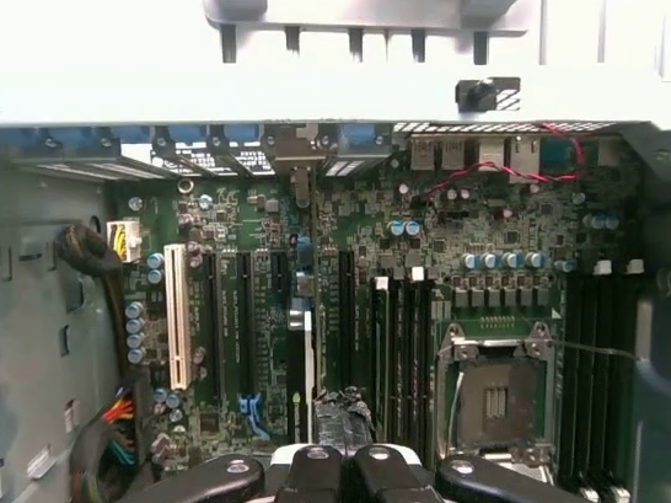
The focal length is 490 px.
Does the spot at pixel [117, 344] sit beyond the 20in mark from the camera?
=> nope
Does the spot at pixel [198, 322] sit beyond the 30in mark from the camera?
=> nope
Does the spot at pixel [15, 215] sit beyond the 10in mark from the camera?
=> nope
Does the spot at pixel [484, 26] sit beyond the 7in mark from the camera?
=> yep
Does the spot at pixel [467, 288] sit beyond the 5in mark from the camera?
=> yep
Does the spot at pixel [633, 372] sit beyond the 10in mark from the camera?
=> yep
